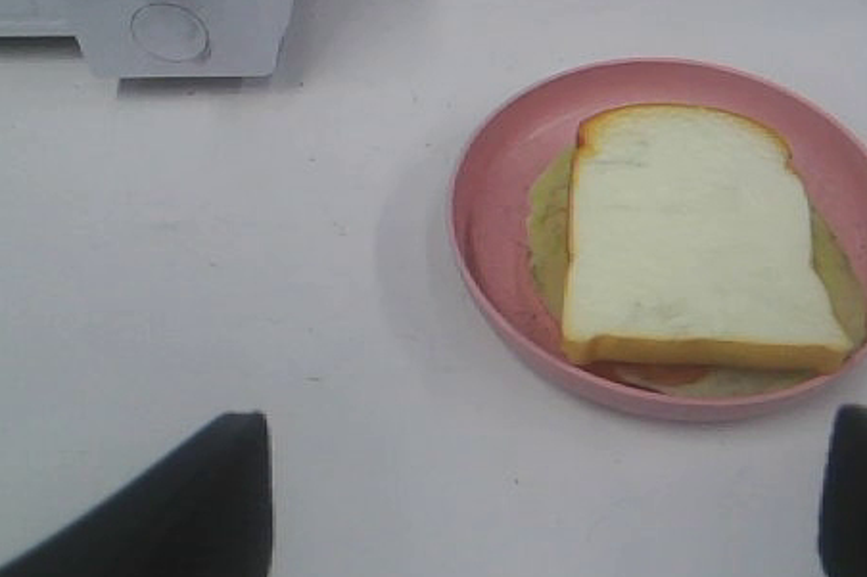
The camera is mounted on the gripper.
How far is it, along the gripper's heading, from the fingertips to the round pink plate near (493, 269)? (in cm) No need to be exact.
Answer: 30
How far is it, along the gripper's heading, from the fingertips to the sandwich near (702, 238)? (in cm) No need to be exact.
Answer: 27
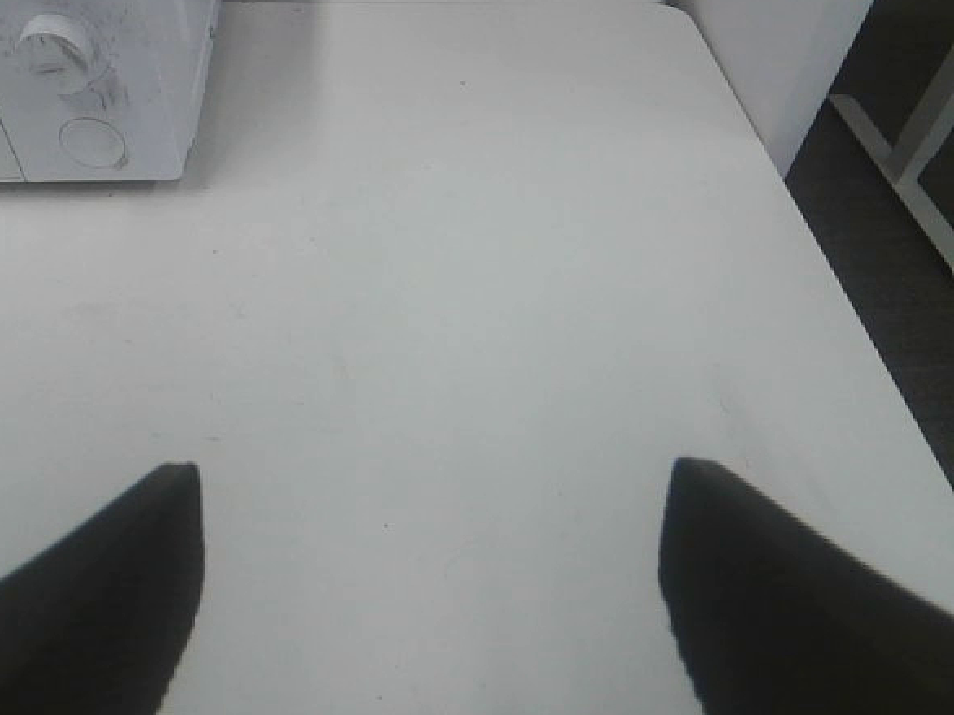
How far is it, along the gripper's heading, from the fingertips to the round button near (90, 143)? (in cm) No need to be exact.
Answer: 38
